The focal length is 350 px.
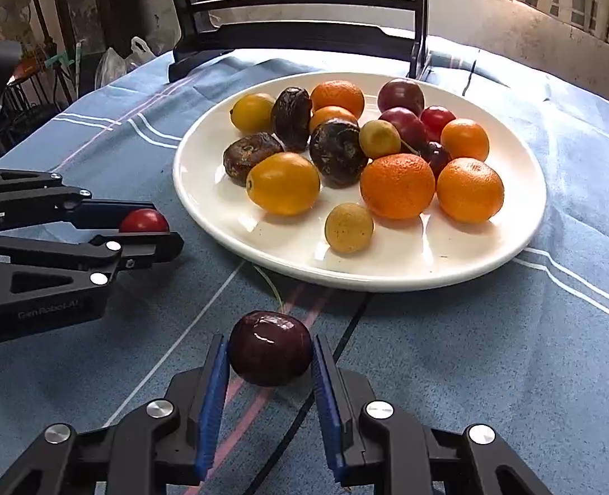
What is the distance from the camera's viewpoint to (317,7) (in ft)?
3.18

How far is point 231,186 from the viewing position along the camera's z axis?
0.752ft

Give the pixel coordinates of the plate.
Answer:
(482,255)

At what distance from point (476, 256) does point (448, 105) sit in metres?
0.17

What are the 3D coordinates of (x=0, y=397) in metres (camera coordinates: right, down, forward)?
(-0.174, 0.087, 0.126)

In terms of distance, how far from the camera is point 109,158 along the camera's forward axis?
282 mm

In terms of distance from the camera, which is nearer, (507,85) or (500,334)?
(500,334)

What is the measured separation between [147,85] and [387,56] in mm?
336

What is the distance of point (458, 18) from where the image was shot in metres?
0.79

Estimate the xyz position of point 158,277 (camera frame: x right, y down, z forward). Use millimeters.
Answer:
(-85, 17, 189)

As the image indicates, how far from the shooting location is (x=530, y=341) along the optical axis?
147 mm

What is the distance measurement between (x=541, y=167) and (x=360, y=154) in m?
0.18

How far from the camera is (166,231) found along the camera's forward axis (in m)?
0.18

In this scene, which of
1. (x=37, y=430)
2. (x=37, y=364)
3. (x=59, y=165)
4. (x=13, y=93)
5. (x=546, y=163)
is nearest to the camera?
(x=37, y=430)

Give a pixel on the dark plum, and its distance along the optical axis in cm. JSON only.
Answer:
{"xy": [270, 348], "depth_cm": 11.4}

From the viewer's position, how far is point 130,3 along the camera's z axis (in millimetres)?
1107

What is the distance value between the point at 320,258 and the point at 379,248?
0.03m

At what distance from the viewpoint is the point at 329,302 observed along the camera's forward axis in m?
0.17
